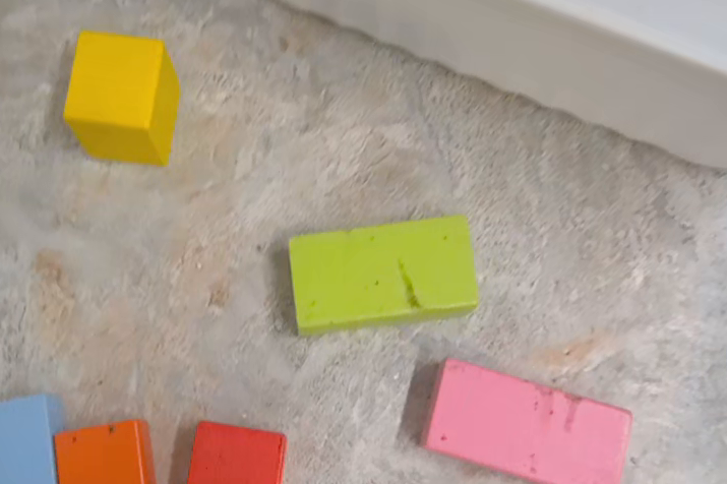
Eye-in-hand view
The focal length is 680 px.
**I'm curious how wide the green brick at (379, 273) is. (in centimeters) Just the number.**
3.0

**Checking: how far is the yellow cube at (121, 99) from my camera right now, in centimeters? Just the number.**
21.8

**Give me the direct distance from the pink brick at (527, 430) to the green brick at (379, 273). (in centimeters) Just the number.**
6.5

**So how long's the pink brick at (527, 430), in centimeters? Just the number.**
6.3

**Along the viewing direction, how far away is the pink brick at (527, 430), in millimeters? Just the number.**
210

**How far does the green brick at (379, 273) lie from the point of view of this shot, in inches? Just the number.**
8.7

